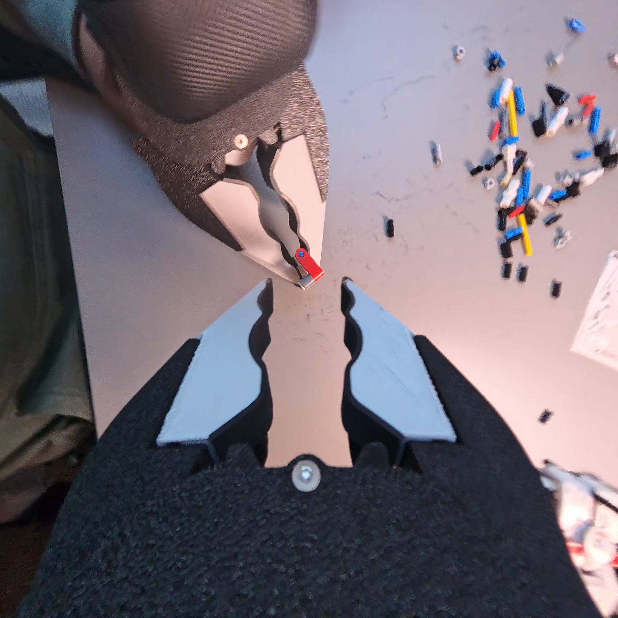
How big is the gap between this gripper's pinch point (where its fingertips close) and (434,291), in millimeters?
154

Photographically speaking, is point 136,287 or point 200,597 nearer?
point 200,597

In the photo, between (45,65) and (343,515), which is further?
(45,65)

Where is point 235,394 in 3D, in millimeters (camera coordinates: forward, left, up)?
(73, 21, -24)

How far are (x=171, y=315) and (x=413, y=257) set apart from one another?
0.23 m

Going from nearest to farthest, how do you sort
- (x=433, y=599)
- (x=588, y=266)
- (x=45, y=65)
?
(x=433, y=599)
(x=45, y=65)
(x=588, y=266)

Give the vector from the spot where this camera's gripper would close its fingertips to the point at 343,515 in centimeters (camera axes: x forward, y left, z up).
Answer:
(-10.6, -0.6, -5.1)

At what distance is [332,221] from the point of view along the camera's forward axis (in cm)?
23.4

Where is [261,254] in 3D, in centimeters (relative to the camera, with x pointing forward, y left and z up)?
(17.3, 3.2, 3.6)

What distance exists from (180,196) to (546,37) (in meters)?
0.37

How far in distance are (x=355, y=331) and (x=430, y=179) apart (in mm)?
213

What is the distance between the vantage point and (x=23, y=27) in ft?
0.49

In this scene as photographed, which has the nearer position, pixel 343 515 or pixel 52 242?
pixel 343 515

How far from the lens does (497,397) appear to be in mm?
264

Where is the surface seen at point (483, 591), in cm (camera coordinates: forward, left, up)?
(3.9, -2.6, -4.2)

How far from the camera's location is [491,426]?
65mm

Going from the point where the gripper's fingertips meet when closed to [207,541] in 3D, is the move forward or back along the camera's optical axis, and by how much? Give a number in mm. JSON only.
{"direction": "back", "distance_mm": 109}

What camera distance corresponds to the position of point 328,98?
0.23m

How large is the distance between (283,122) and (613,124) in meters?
0.35

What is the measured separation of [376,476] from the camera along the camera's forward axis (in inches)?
2.03

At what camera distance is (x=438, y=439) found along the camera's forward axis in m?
0.06

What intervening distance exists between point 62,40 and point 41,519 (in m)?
0.43

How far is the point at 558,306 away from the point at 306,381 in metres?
0.27

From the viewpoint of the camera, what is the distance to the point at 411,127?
9.28 inches

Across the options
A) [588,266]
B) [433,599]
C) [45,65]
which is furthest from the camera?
[588,266]

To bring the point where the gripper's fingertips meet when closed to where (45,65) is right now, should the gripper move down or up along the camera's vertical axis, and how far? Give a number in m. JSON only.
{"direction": "up", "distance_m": 0.163}

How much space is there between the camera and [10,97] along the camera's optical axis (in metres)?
0.20
